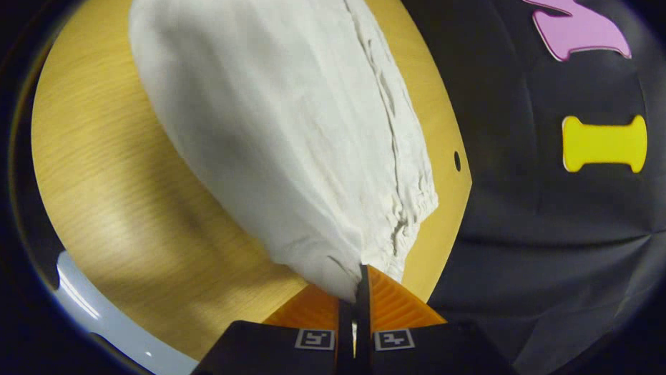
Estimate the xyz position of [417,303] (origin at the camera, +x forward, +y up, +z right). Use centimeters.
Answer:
(9.3, -6.5, 3.9)

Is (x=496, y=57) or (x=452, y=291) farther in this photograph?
(x=452, y=291)

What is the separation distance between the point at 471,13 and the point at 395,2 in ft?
0.67

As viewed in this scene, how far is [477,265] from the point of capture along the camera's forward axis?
0.60 meters

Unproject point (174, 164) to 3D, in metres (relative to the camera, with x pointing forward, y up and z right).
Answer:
(0.110, 0.012, -0.092)

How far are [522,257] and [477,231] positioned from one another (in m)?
0.20

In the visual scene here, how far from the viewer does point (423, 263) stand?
0.31 metres

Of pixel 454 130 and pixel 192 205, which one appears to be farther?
pixel 454 130

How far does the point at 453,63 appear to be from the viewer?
0.47 meters

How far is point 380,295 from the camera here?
0.346 ft

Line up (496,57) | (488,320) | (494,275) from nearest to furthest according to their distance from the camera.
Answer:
(496,57), (488,320), (494,275)

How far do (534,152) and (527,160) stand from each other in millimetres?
37

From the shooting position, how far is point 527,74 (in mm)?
330

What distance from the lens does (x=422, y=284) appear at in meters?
0.30

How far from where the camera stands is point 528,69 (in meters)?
0.32

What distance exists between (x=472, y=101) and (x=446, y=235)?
0.42 metres

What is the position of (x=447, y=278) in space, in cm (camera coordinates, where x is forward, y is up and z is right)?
(63.5, -35.1, 36.7)

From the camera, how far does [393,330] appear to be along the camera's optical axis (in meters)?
0.07

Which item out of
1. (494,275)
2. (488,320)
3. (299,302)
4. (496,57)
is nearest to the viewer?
(299,302)

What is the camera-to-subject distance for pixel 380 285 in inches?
4.56

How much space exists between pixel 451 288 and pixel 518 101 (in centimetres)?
66.0

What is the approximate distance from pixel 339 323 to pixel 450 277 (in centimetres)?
72.1

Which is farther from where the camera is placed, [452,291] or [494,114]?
[452,291]
